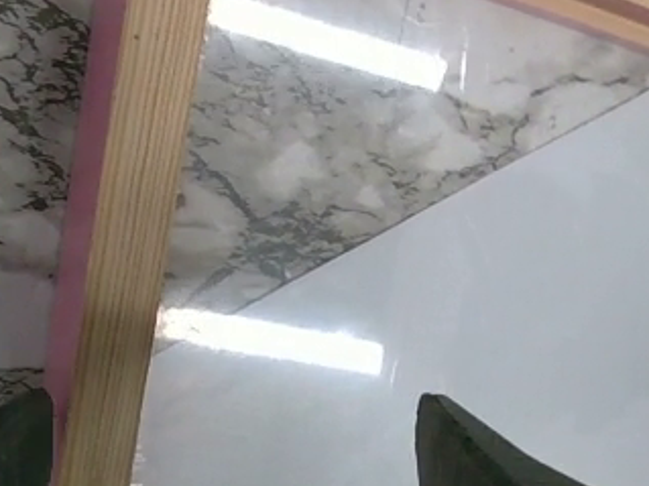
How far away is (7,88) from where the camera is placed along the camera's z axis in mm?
147

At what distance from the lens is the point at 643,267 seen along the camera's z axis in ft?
0.85

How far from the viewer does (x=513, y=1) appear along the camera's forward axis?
0.20 meters

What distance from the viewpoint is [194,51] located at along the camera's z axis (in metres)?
0.15

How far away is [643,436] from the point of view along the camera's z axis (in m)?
0.28

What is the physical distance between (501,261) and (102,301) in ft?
0.39

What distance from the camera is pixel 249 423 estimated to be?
0.19 meters

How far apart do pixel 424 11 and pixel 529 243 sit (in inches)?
2.90

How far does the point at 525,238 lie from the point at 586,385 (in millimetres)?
62

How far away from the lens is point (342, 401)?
0.21 meters

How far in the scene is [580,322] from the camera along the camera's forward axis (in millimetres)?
249

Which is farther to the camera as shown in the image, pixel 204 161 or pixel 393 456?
pixel 393 456

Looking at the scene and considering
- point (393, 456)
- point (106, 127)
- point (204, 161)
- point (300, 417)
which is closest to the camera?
point (106, 127)

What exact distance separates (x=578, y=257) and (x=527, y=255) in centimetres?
2.1

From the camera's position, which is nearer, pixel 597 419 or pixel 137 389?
pixel 137 389

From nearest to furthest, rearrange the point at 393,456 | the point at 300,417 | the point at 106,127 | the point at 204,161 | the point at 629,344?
the point at 106,127 < the point at 204,161 < the point at 300,417 < the point at 393,456 < the point at 629,344

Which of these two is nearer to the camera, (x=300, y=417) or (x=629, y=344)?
(x=300, y=417)

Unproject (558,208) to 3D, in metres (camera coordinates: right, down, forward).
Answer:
(0.066, -0.009, 0.231)

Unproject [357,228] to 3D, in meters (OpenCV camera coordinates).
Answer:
(0.008, -0.003, 0.197)

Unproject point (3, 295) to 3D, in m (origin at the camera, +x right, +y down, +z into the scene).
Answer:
(-0.064, 0.011, 0.155)

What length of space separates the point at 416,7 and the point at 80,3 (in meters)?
0.08

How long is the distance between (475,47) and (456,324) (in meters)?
0.07

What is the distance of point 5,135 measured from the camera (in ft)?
0.49
